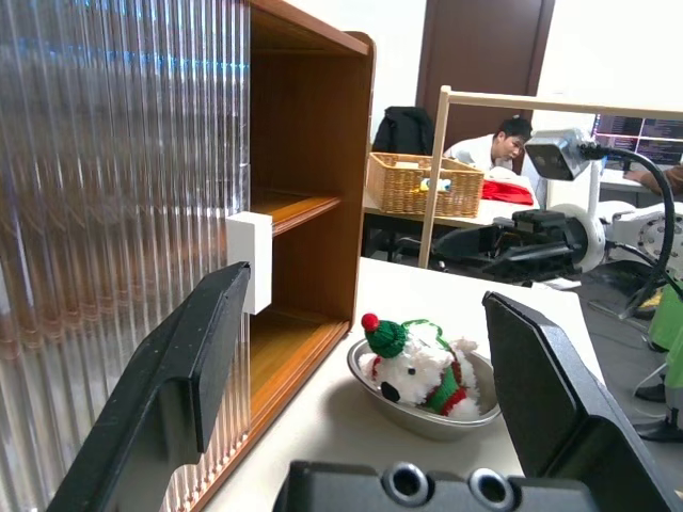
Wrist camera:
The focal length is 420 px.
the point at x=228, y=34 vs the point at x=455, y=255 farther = point at x=455, y=255
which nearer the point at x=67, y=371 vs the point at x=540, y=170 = point at x=67, y=371
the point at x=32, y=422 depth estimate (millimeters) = 150
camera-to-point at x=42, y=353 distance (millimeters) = 149
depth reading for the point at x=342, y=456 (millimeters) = 328
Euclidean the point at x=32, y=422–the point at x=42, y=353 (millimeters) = 26
